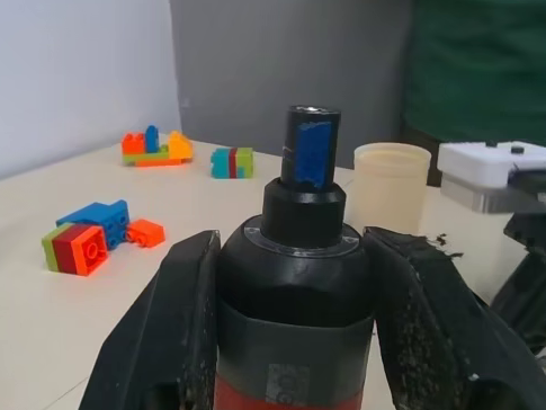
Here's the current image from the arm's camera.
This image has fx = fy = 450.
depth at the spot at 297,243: 86 mm.
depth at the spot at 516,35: 552 mm.
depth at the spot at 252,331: 85 mm.
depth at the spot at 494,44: 570 mm.
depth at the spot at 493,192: 197 mm.
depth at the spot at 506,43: 561 mm.
